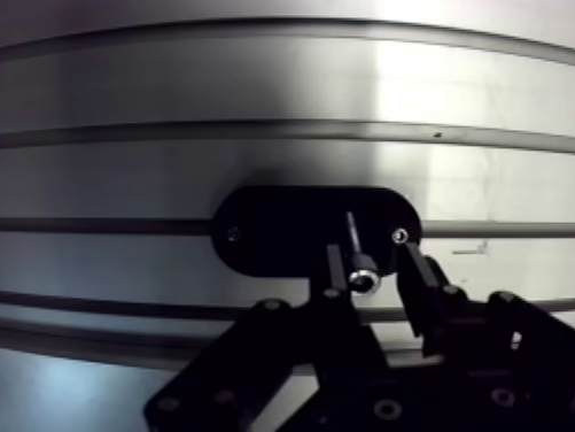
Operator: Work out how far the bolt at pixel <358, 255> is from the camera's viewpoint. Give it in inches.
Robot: 7.1 inches
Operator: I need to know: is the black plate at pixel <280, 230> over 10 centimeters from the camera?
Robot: yes
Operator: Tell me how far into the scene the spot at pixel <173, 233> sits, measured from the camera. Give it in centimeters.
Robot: 22.7 centimeters
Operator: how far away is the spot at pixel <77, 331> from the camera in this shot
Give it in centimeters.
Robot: 24.6 centimeters
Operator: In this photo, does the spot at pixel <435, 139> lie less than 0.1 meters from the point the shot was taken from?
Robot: no
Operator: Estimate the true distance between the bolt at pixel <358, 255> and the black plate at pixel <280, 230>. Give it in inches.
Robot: 1.8 inches
